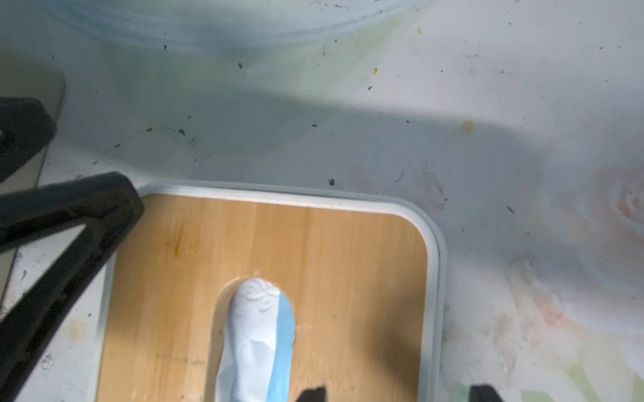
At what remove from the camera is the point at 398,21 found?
19.0 cm

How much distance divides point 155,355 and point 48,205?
62 mm

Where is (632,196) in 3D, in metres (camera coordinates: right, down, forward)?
(0.140, -0.002, 0.145)

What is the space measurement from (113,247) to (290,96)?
0.357ft

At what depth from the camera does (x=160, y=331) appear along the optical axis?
0.504 feet

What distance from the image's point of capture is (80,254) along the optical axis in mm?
134

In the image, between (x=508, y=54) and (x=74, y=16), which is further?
(x=74, y=16)

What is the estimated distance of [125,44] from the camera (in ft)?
0.821

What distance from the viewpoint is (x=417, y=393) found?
0.395 ft

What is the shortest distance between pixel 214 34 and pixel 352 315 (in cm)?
17.8

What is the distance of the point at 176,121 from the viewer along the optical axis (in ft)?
0.762

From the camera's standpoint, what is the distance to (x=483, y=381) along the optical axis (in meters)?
0.162

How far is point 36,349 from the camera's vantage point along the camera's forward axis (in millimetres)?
124

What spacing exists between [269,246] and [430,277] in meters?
0.059

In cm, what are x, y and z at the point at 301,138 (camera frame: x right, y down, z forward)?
(-0.9, -3.1, 20.4)

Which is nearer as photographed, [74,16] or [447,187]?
[447,187]

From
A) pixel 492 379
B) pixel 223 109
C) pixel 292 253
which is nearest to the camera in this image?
pixel 292 253

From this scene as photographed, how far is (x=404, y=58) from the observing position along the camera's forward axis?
18.7 cm

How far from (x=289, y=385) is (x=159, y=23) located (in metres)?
0.212

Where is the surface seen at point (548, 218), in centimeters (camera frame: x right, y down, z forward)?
(10.6, 0.8, 15.7)

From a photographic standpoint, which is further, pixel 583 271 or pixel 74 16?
pixel 74 16

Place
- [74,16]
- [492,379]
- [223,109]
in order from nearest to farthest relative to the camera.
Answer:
[492,379] < [223,109] < [74,16]

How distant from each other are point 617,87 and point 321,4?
157 millimetres
